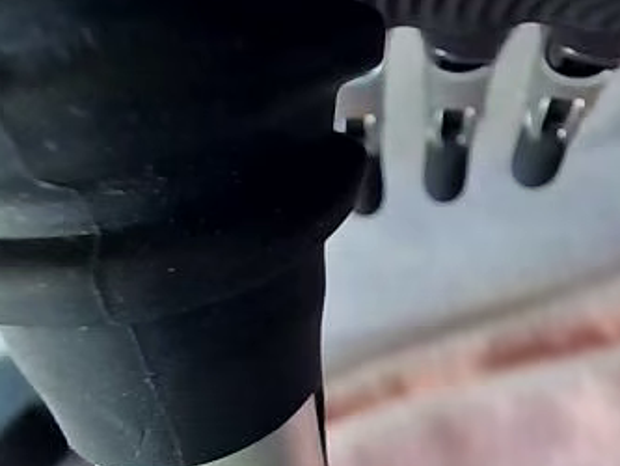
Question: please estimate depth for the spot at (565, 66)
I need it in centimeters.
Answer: About 12.1 cm from the camera.

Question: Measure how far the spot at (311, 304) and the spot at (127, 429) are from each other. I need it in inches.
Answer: 1.1 in or so.

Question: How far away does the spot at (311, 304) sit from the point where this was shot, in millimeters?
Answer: Around 73 mm.

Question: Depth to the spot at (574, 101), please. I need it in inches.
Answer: Its depth is about 5.7 in.

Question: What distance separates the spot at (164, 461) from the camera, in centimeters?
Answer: It's about 7.7 cm away.

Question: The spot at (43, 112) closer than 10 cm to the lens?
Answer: Yes

